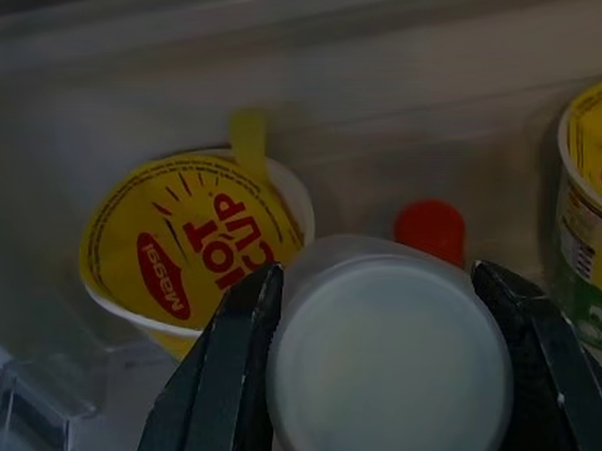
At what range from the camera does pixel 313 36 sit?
0.658 ft

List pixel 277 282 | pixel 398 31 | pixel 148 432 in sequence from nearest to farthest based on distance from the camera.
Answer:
pixel 148 432 → pixel 277 282 → pixel 398 31

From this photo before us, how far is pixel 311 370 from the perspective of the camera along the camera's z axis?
84 millimetres

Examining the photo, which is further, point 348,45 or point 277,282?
point 348,45

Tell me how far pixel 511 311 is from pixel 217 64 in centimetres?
15.4

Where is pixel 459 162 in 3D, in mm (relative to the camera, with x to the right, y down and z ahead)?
(70, -28, 250)

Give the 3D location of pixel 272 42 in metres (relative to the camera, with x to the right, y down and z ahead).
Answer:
(-0.010, -0.064, 0.203)

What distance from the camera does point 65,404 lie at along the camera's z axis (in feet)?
0.91

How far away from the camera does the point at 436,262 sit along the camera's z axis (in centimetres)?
9.2

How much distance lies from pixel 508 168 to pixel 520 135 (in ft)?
0.06

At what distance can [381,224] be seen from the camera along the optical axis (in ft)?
0.89

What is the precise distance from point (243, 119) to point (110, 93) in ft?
0.16

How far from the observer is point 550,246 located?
0.29 metres

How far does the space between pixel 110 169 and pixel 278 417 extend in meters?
0.19

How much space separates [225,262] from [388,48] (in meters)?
0.11

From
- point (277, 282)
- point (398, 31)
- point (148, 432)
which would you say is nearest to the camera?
point (148, 432)

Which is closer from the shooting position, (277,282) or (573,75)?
(277,282)

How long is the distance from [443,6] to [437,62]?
0.02m

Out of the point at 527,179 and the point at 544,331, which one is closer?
the point at 544,331

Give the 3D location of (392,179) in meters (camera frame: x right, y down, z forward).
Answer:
(0.041, -0.020, 0.253)

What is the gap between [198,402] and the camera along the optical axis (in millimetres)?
73

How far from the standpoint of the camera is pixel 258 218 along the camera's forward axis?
9.09 inches

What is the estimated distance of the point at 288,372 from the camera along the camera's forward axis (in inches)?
3.30
